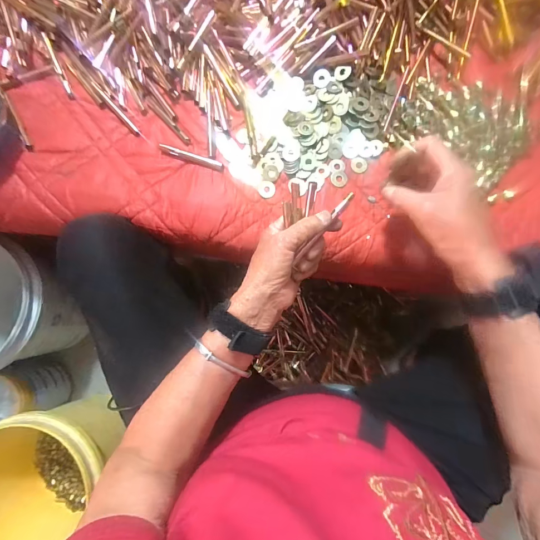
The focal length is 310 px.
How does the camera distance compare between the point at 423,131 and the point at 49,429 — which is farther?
the point at 49,429

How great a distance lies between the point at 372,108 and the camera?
417 mm

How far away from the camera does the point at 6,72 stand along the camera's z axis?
0.441 meters

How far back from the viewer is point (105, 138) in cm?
43.7

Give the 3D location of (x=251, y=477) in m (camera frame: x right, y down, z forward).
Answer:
(-0.015, 0.171, 0.258)

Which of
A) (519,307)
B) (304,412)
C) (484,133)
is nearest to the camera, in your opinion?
(519,307)

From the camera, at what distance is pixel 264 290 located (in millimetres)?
314

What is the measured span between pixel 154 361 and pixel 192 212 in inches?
8.04

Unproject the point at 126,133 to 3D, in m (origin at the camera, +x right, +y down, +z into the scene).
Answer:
(-0.201, -0.190, 0.439)

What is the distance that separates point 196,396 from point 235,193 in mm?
252

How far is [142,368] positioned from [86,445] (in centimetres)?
33.3

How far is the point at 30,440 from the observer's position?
73.8 centimetres

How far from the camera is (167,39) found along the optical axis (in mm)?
435

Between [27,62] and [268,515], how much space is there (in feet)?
2.026

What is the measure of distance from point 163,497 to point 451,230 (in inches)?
13.70

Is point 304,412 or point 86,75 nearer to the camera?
point 304,412

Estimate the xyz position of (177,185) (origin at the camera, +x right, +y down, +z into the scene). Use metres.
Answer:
(-0.124, -0.114, 0.423)

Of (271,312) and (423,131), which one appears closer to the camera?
(271,312)

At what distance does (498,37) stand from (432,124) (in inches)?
6.88

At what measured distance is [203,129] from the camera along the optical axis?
43.4 centimetres

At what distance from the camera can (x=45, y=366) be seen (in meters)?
0.764

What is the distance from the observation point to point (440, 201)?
0.293 metres

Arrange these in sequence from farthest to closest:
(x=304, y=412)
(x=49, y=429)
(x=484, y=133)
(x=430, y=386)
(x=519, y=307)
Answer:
(x=430, y=386) → (x=49, y=429) → (x=484, y=133) → (x=304, y=412) → (x=519, y=307)
